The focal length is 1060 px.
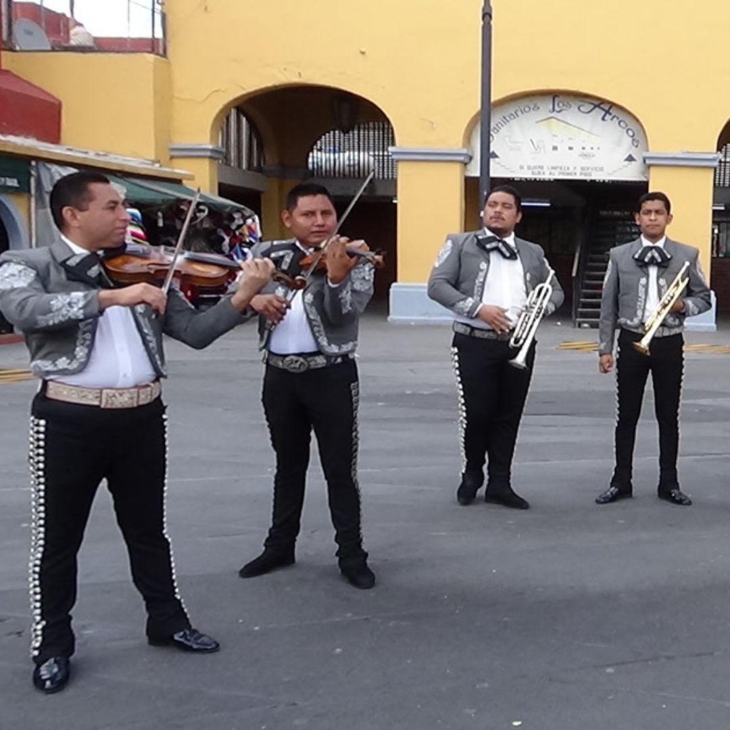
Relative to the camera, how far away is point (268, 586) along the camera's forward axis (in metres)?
4.94

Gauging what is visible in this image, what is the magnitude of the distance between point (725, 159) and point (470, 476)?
20641mm

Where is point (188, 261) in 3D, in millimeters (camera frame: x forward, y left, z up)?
(3891, 650, 379)

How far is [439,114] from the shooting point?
727 inches

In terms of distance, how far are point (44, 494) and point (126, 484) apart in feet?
1.00

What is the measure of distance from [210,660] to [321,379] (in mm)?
1349

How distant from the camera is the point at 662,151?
717 inches

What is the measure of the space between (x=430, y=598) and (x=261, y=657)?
3.19 ft

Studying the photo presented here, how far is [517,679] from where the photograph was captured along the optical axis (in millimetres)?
3947

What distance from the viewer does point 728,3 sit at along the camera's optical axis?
703 inches

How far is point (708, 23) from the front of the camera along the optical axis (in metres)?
17.9

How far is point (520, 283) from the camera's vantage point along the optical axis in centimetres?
618

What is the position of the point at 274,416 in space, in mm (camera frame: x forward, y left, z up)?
(4961, 423, -239)

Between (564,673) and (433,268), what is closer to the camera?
(564,673)

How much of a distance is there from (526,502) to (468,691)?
262cm

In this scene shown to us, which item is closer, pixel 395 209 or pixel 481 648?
pixel 481 648

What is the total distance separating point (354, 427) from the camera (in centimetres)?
494

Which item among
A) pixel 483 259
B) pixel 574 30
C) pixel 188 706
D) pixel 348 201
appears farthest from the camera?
pixel 348 201

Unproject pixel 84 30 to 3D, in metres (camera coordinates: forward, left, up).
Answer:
(18.52, 4.90, 5.86)

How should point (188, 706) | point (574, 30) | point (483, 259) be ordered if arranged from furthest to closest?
point (574, 30), point (483, 259), point (188, 706)

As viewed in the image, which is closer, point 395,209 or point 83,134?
point 83,134

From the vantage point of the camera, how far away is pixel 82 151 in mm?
16906

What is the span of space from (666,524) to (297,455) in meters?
2.29
